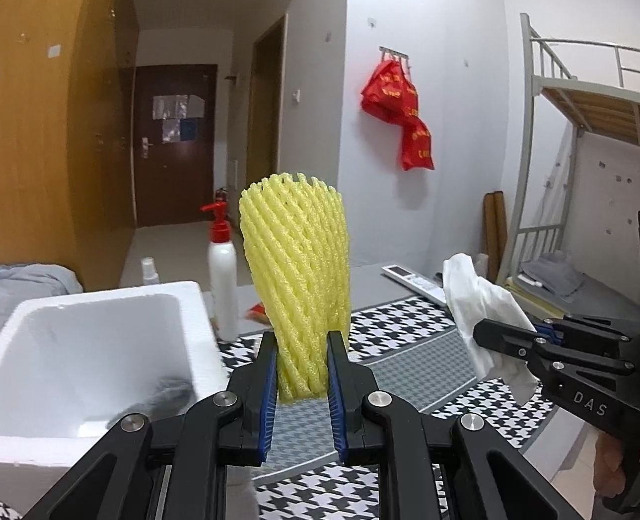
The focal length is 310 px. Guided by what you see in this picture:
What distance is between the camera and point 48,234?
97.6 centimetres

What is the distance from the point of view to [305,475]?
0.793ft

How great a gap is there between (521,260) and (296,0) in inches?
87.85

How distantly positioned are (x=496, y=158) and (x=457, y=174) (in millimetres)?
556

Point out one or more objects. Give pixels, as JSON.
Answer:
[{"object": "white foam box", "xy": [65, 432]}, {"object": "yellow foam net sleeve", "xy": [296, 273]}]

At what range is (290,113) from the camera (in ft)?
6.104

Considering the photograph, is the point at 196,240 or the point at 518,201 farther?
the point at 196,240

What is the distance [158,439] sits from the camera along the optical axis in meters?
0.061

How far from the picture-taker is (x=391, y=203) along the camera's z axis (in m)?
1.678

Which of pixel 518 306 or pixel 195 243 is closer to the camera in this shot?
pixel 518 306

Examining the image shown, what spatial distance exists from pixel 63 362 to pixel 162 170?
12.304 ft

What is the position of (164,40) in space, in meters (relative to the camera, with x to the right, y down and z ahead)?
(-1.867, -2.728, 2.676)

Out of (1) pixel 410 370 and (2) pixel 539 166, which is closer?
(1) pixel 410 370

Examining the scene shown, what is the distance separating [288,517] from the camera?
0.642 ft

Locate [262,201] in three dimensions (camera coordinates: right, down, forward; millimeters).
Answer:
(-25, -26, 132)

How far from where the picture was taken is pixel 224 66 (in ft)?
10.419

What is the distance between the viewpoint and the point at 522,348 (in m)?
0.151

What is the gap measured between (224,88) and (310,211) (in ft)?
13.126
